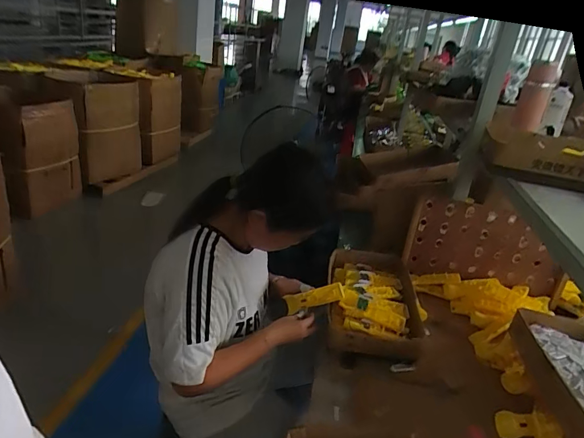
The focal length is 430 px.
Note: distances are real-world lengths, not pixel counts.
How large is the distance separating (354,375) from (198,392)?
13.73 inches

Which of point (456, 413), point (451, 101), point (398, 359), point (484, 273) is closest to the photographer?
point (456, 413)

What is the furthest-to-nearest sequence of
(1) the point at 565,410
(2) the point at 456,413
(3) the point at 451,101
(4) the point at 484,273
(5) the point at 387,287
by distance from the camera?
(3) the point at 451,101 > (4) the point at 484,273 > (5) the point at 387,287 > (2) the point at 456,413 > (1) the point at 565,410

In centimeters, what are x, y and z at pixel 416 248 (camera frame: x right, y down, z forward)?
(39.8, 9.3, 137.1)

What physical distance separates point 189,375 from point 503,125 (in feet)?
3.689

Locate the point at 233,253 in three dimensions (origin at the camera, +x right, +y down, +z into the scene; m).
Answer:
(-0.132, 0.077, 0.956)

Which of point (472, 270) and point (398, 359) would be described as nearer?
point (398, 359)

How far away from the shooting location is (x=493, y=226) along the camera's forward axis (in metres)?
1.344

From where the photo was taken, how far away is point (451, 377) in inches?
40.37

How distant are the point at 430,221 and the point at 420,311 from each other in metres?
0.304

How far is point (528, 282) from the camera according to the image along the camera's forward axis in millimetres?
1373

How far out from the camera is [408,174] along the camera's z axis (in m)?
1.943

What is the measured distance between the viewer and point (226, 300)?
0.906 metres

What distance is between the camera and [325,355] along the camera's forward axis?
3.326 ft

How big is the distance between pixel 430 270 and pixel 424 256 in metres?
0.057

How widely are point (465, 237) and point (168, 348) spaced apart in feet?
3.122

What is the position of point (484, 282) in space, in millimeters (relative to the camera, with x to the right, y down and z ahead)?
(586, 195, 1311)

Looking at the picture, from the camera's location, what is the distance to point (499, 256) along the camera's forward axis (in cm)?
136.3

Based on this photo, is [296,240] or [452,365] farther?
[452,365]

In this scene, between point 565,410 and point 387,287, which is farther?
point 387,287

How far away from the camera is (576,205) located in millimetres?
912

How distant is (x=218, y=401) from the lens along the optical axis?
1015 mm

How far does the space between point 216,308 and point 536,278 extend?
3.474ft
